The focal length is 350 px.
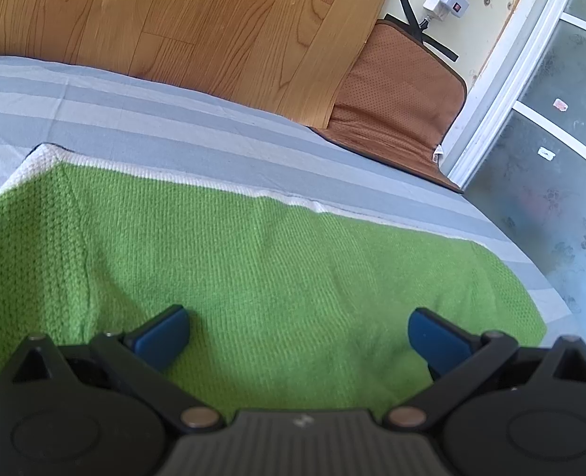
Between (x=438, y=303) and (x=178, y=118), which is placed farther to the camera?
(x=178, y=118)

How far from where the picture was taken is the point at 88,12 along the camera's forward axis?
36.1cm

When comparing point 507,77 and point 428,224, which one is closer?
point 428,224

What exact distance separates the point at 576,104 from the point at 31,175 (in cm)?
87.2

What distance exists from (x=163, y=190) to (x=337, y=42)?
1.636ft

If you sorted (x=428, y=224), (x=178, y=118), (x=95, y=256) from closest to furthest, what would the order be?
(x=95, y=256) → (x=178, y=118) → (x=428, y=224)

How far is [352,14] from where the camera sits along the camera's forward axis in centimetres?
50.7

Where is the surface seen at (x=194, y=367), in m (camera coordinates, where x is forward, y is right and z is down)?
(0.131, -0.040, 0.052)

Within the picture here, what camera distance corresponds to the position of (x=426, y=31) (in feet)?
1.96

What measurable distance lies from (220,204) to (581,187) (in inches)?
28.18

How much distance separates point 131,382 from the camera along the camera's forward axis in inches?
2.73

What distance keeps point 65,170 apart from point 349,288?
0.16 meters

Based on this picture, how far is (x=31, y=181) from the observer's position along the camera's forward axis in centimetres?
12.8

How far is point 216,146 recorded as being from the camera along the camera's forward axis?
0.34 meters

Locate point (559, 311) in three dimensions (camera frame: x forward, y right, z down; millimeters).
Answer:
(424, 416, 118)

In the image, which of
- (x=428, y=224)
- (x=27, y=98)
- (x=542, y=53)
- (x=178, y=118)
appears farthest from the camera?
(x=542, y=53)

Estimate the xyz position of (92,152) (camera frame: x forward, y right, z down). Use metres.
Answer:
(0.246, -0.164, -0.069)

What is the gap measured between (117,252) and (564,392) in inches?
6.67

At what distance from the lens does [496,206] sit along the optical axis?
0.71m

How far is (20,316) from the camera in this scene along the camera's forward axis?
0.327ft

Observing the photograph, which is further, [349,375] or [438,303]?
[438,303]

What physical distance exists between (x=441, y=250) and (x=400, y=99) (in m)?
0.51

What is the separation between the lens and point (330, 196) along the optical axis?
371 mm
